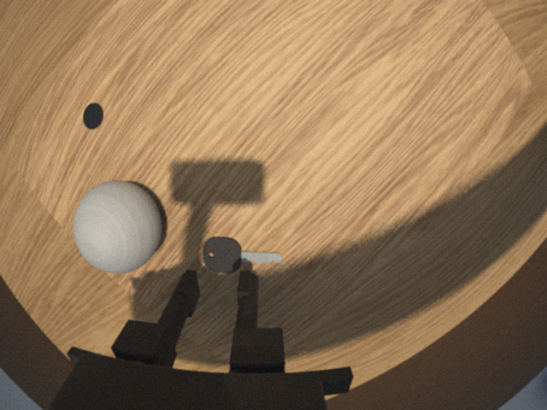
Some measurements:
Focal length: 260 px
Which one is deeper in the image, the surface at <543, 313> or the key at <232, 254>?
The surface at <543, 313>.
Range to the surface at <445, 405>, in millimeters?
1468 millimeters.
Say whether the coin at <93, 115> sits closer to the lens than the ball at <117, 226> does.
No.
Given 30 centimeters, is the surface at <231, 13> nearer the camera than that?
Yes.
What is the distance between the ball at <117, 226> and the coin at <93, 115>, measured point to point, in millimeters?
93 millimeters.
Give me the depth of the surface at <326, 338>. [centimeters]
19.5 centimeters.
